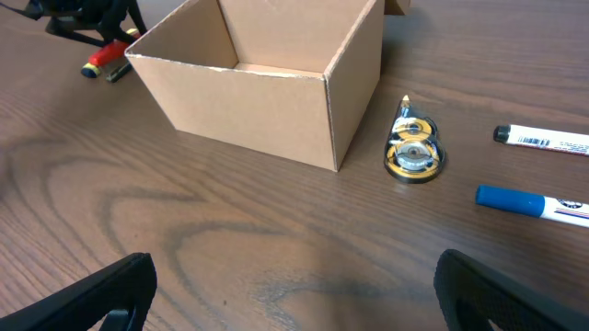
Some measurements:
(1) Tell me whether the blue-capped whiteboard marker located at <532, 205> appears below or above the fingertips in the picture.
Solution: above
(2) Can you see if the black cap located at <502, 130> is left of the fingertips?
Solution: no
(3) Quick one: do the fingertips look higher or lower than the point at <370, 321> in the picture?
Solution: higher
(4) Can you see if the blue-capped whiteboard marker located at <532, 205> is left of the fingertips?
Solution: no
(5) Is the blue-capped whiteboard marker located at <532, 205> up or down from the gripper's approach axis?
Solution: down
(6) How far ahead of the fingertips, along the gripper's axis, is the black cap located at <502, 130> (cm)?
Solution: 16.1 cm
